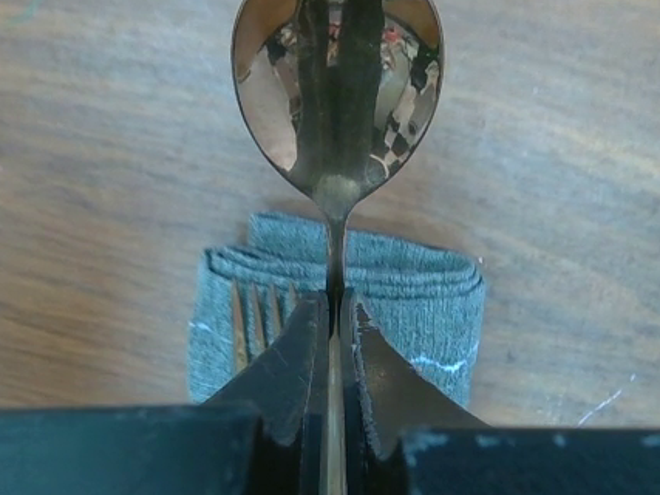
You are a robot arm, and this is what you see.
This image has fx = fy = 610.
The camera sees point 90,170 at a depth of 8.4 in.
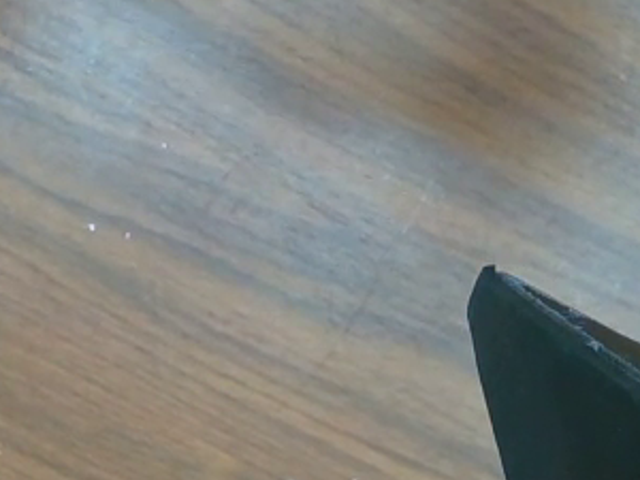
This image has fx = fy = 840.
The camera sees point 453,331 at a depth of 9.5 in.
